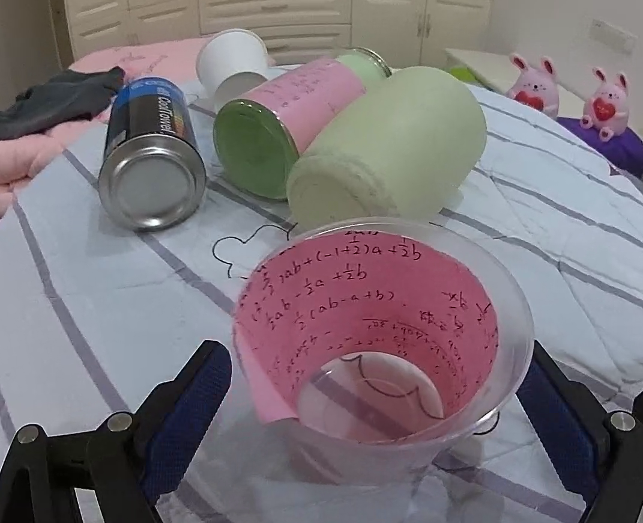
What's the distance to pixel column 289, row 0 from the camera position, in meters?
1.521 meters
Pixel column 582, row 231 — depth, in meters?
0.192 meters
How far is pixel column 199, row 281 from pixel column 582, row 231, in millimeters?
227 millimeters
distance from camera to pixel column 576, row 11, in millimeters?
951 millimeters
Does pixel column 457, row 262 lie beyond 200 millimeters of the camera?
no
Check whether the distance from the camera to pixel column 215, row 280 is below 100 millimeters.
no
